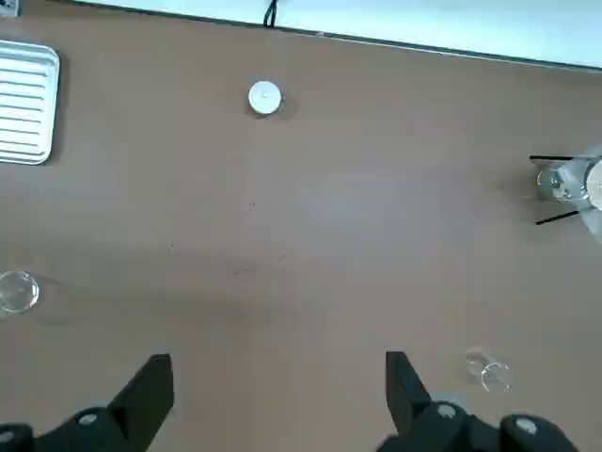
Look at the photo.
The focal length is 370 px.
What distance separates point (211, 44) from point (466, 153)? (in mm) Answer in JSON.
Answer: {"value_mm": 478}
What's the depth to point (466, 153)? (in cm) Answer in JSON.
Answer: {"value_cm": 63.3}
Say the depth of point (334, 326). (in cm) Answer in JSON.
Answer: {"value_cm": 62.6}
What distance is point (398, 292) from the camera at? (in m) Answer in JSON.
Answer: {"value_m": 0.629}
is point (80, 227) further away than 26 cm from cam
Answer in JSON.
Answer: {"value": true}
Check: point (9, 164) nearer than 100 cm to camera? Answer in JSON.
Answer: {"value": true}
